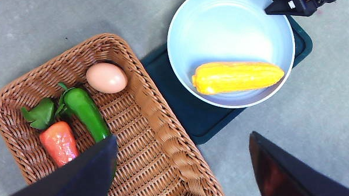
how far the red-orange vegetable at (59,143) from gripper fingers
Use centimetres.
29.4
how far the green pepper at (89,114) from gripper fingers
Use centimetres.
28.6
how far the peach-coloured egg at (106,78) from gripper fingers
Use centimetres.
28.0
